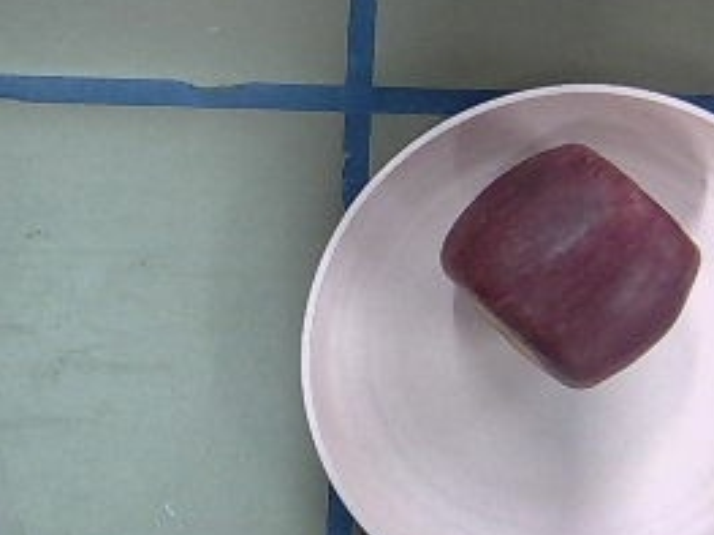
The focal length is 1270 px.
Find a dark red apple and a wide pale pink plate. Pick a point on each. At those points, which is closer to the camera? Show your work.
Dark red apple: pixel (574, 262), depth ≈ 40.3 cm
Wide pale pink plate: pixel (533, 495), depth ≈ 48.9 cm
Comparison: 40.3 < 48.9
Answer: dark red apple
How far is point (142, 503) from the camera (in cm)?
49.7
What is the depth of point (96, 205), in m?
0.48
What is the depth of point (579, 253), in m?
0.40
